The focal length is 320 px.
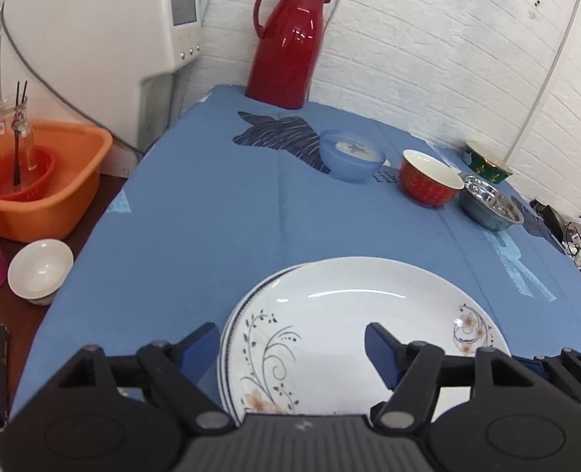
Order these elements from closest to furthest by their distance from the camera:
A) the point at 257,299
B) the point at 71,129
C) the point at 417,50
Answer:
1. the point at 257,299
2. the point at 71,129
3. the point at 417,50

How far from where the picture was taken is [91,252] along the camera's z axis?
9.17 inches

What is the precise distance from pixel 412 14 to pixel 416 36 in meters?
0.06

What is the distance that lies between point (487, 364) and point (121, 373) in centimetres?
11.5

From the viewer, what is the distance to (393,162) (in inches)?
22.28

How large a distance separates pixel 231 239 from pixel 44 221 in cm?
33.1

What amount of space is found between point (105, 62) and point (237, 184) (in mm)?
406

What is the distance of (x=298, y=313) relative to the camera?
18.6 centimetres

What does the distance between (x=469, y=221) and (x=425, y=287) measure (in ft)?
1.13

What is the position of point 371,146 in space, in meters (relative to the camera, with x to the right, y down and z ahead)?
(0.127, -0.143, 0.474)

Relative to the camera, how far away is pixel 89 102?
50.1 centimetres

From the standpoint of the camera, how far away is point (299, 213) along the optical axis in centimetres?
35.2

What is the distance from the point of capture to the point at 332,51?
68.0 cm

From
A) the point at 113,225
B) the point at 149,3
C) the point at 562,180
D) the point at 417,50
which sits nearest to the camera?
the point at 113,225

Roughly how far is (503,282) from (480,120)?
643mm

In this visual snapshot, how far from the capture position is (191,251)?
0.27 metres

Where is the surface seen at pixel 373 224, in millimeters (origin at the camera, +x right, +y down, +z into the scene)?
(101, -15, 377)

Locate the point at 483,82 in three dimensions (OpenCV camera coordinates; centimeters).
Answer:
(53.8, -44.9, 69.7)

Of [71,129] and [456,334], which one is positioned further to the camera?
[71,129]

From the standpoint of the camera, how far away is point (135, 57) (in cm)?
45.8

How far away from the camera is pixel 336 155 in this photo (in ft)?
1.36

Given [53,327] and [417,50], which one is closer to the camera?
[53,327]

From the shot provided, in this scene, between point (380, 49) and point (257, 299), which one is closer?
point (257, 299)
